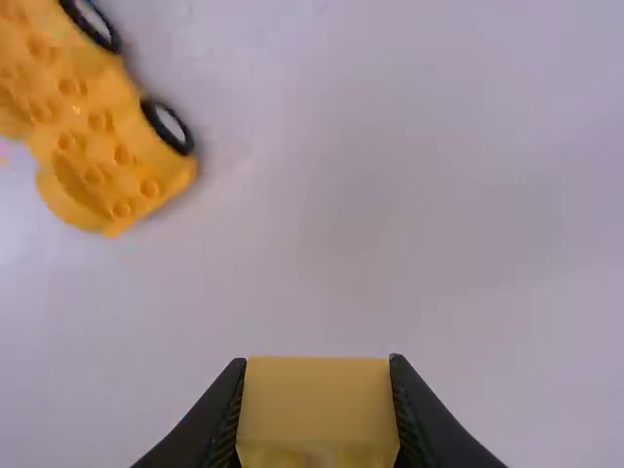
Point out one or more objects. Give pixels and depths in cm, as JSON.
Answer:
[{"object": "yellow block", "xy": [318, 403], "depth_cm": 7.8}]

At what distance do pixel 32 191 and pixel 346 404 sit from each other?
0.583ft

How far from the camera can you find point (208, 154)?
17.0cm

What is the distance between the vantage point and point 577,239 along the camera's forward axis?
181 millimetres

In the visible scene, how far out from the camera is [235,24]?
0.503ft

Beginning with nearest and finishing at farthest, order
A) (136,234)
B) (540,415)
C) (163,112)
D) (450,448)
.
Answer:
1. (450,448)
2. (163,112)
3. (136,234)
4. (540,415)

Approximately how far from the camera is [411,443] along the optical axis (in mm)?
64

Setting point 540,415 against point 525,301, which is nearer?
point 525,301

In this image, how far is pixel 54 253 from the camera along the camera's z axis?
18.6 centimetres

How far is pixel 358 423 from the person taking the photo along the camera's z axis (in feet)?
0.247

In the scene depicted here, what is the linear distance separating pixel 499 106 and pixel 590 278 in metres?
0.098

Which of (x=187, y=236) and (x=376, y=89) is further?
(x=187, y=236)

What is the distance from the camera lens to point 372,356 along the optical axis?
0.203 metres

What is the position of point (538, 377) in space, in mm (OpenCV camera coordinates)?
(123, 76, 206)

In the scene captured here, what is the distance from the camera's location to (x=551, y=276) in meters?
0.187

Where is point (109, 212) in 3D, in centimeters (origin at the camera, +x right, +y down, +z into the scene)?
(-8.4, -1.1, 15.8)

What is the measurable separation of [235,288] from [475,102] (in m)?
0.139
